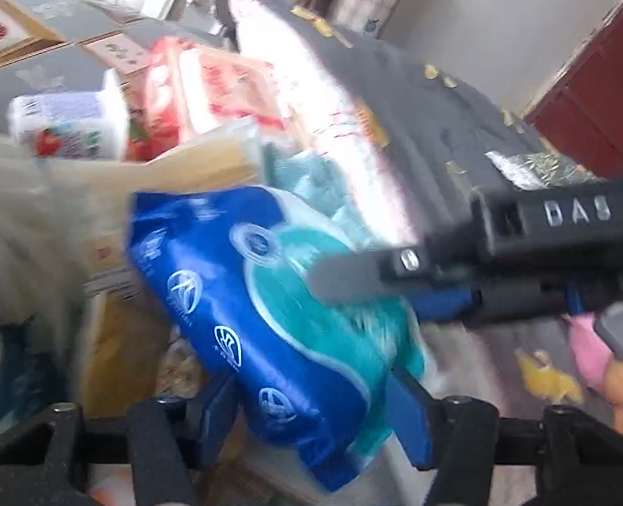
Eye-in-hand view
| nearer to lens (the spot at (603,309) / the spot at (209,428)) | The spot at (209,428) |
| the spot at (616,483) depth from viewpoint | 5.9cm |
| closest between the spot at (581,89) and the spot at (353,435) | The spot at (353,435) |
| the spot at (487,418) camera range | 8.9cm |
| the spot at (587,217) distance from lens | 12.8cm |
